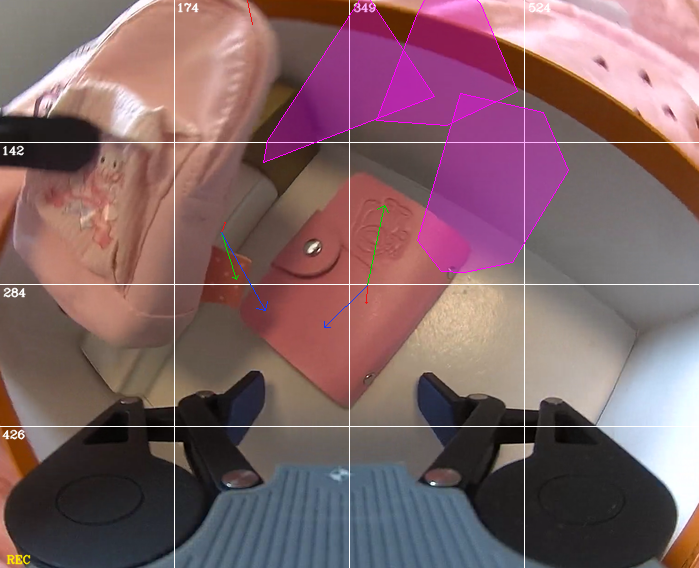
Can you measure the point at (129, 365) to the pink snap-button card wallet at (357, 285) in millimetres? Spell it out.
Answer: One hundred thirty-eight millimetres
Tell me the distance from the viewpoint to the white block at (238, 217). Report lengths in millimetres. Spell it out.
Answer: One hundred eighty-five millimetres
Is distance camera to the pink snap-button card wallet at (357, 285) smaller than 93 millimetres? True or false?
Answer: False
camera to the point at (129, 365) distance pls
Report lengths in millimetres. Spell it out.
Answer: One hundred sixty-five millimetres
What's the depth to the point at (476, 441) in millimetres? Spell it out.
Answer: Sixty-nine millimetres
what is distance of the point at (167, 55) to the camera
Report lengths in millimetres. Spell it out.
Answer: Seventy-six millimetres
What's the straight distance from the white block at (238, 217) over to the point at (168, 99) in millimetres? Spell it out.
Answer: One hundred nine millimetres
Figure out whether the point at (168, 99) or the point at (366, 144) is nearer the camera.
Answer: The point at (168, 99)
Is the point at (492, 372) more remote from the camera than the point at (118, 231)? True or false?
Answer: True
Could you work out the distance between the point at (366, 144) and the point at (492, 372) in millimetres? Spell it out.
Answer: One hundred thirty-seven millimetres
